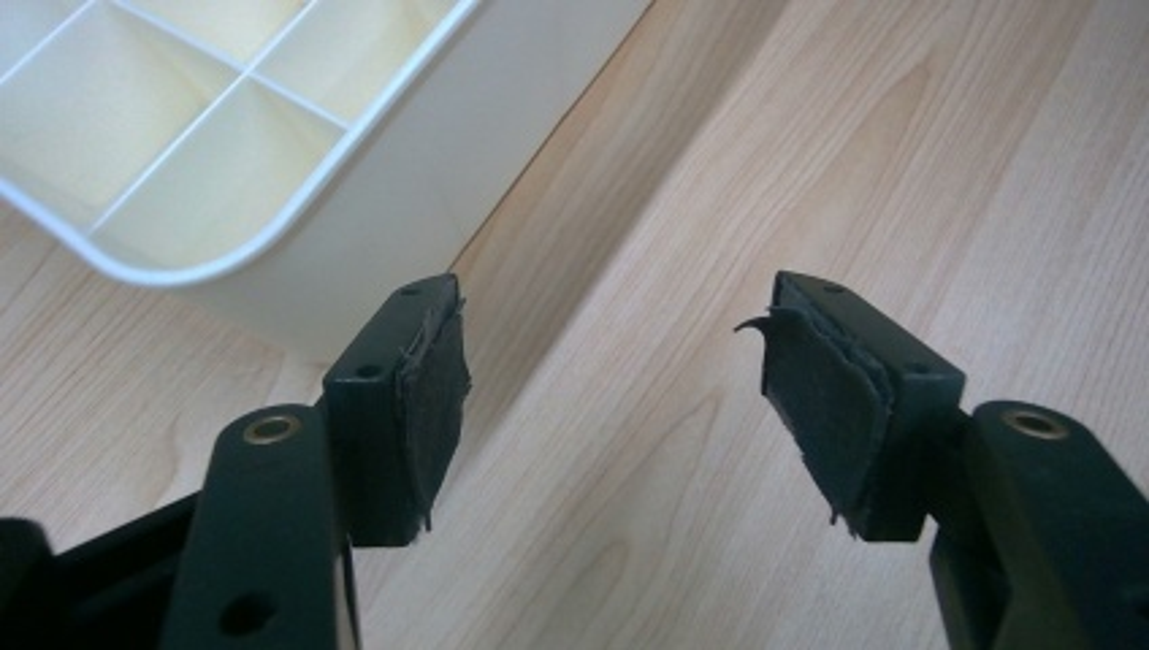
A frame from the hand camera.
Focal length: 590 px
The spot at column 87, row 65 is 3.9 centimetres above the work surface.
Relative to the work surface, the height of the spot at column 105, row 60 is 3.7 centimetres.
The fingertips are 6.3 centimetres off the work surface.
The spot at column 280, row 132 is 3.3 centimetres above the work surface.
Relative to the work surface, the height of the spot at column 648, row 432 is 0.0 centimetres.
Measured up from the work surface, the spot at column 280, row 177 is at 2.1 centimetres.
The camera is 16.9 centimetres above the work surface.
